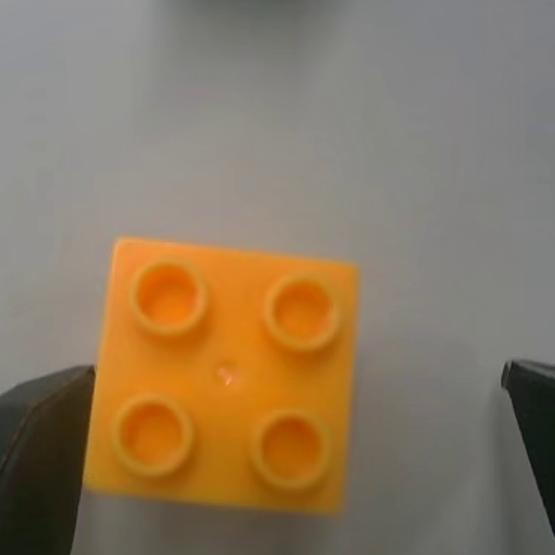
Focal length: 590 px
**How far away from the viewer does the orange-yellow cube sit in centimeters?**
approx. 7.9cm

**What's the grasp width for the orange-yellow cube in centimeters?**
approx. 3.4cm

